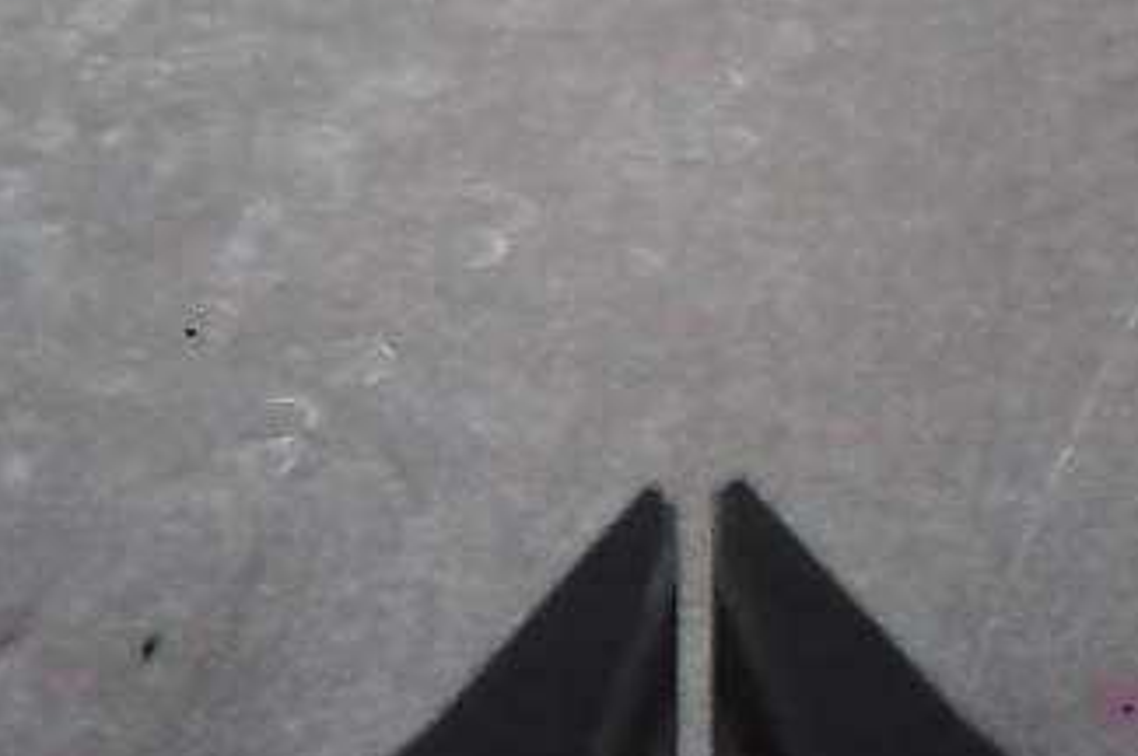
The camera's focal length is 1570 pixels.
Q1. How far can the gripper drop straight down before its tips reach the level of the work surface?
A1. approx. 11.9 cm

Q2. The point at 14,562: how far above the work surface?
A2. approx. 0.0 cm

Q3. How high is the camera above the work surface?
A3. approx. 21.1 cm

